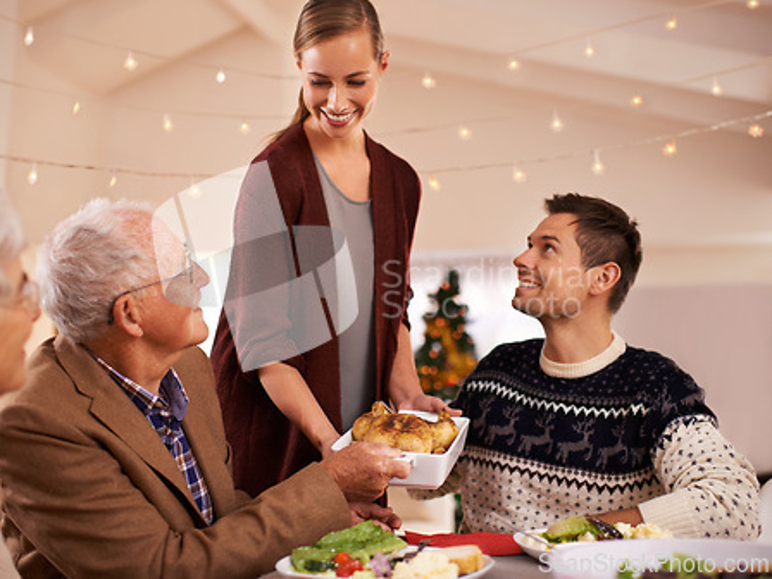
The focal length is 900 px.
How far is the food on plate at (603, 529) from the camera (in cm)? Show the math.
Edge pixels: (536, 534), (657, 527)
True size ~ 16.3 cm
Size in the image = sqrt((657 - 536)**2 + (534 - 527)**2) = 121 px
Depth = focal length * true size / size in the image = 900 * 16.3 / 121 = 121.2 cm
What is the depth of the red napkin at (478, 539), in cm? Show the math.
Edge pixels: (406, 537), (520, 546)
True size ~ 16.3 cm
Size in the image = sqrt((520 - 406)**2 + (546 - 537)**2) = 114 px
Depth = focal length * true size / size in the image = 900 * 16.3 / 114 = 128.7 cm
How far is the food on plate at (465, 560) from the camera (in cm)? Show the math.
Edge pixels: (440, 551), (482, 551)
True size ~ 4.9 cm
Size in the image = 482 - 440 = 42 px
Depth = focal length * true size / size in the image = 900 * 4.9 / 42 = 105.0 cm
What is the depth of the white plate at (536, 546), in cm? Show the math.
Edge pixels: (519, 532), (545, 563)
True size ~ 5.5 cm
Size in the image = sqrt((545 - 519)**2 + (563 - 532)**2) = 40 px
Depth = focal length * true size / size in the image = 900 * 5.5 / 40 = 123.8 cm
